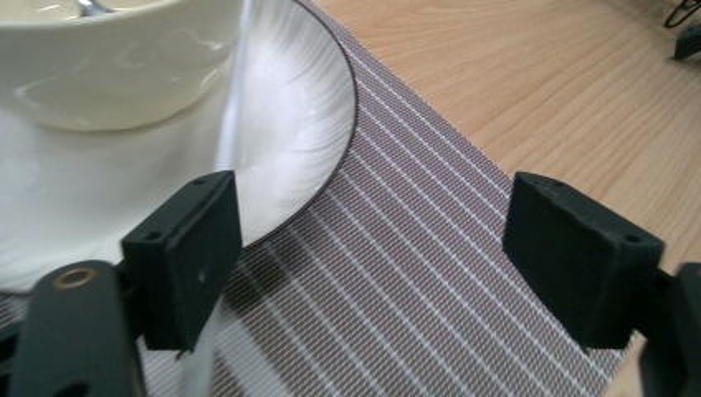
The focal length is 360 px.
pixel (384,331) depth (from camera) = 14 centimetres
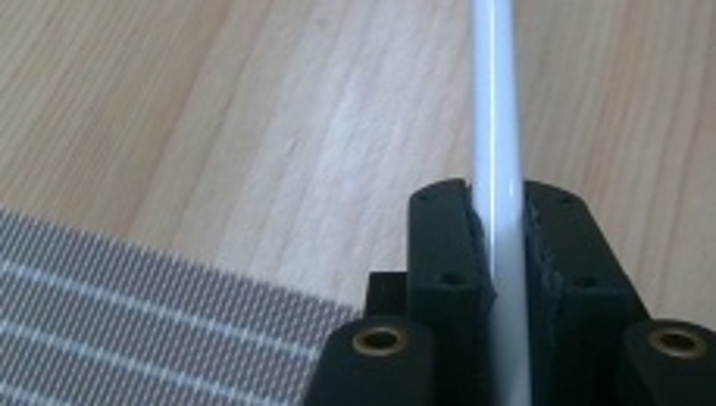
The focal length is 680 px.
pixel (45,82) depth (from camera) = 18 centimetres
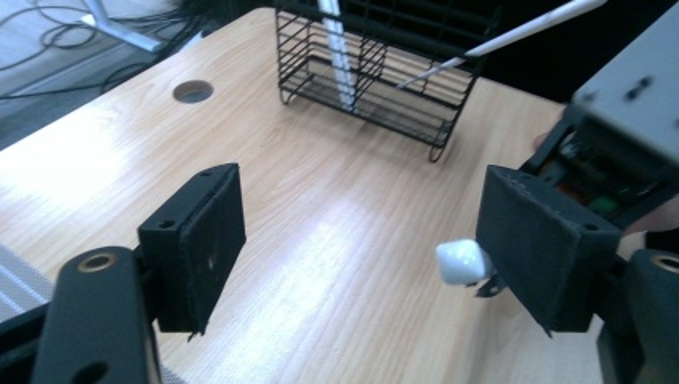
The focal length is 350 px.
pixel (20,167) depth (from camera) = 34 centimetres
